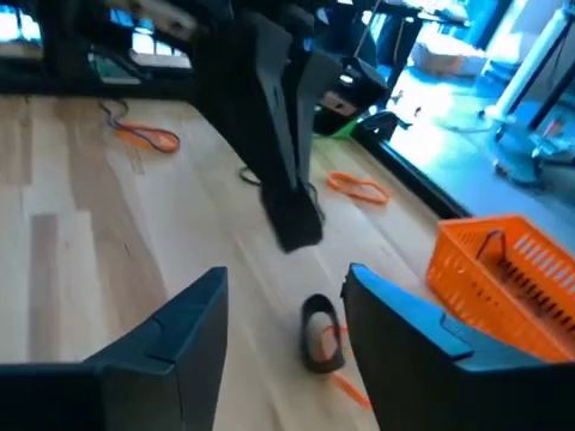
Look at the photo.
Q1. Measure the gap from the fingertips to the orange basket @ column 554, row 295.
1) 84 mm
2) 341 mm
3) 214 mm
4) 134 mm
A1. 2) 341 mm

